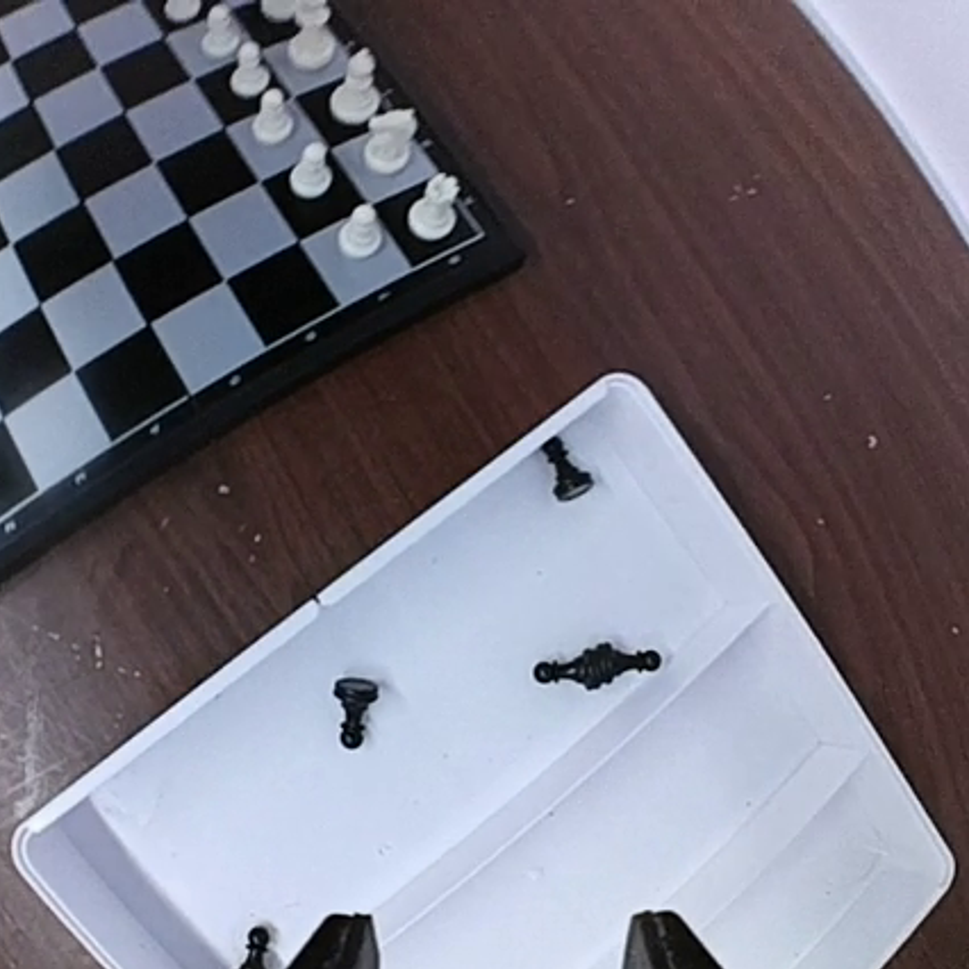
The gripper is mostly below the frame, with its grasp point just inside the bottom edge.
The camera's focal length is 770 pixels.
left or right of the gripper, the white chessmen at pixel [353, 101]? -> left
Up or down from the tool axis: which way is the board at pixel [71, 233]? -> up
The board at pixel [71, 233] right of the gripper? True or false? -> false
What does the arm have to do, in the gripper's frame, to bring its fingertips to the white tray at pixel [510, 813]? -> right: 0.006 metres / down: 0.115 metres / forward: 0.148 metres
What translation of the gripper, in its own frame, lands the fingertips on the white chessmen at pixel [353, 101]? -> left: 0.057 metres / up: 0.139 metres / forward: 0.257 metres
